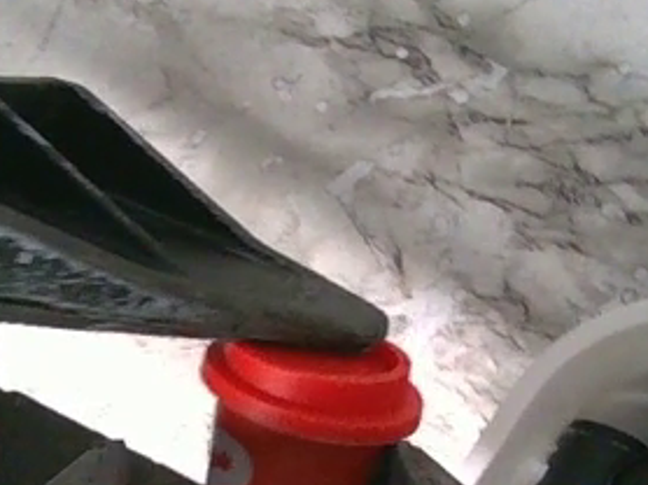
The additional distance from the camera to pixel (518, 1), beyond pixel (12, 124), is 181 mm.
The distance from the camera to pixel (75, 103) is 171 mm.
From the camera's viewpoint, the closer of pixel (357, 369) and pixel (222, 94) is pixel (357, 369).
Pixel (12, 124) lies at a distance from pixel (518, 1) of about 225 mm.
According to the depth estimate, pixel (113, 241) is 146 mm from the camera.
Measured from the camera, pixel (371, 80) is 344 mm away.
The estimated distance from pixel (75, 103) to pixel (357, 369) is 75 mm.
